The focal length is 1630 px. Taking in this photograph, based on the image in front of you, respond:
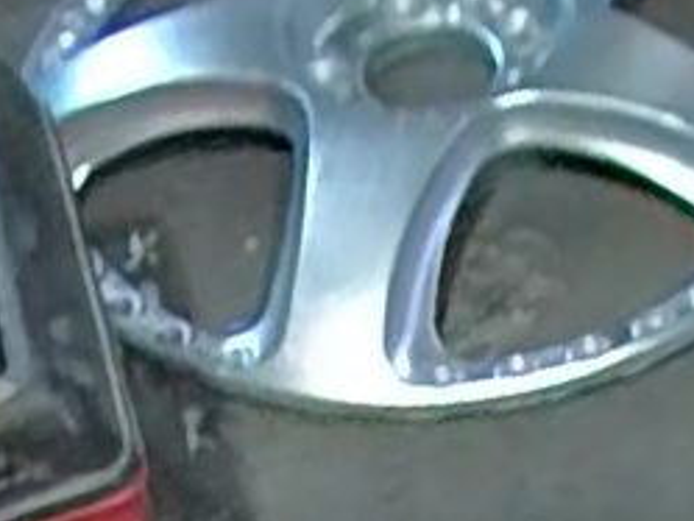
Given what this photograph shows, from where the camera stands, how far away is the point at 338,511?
70.2cm

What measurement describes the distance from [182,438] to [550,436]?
17.2 cm

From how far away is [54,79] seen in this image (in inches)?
34.65

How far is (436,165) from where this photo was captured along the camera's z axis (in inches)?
29.82

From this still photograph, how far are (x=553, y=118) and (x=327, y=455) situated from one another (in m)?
0.190

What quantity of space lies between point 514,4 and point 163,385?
284 millimetres

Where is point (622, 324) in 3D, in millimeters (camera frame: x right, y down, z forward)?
(125, 29, 729)

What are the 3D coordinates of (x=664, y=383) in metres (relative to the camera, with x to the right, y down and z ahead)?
(0.141, 0.054, 0.715)

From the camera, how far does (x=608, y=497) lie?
0.689 m

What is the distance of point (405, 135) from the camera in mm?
773

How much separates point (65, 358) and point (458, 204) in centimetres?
29.1

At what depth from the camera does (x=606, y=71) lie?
2.761ft

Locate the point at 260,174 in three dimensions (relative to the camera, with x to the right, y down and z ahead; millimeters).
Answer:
(-45, -45, 859)

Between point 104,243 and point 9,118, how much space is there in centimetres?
25.3

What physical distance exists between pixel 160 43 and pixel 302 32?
2.90 inches

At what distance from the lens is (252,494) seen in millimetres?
713

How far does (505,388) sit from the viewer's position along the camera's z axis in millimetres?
715

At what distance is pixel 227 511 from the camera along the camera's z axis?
0.714m
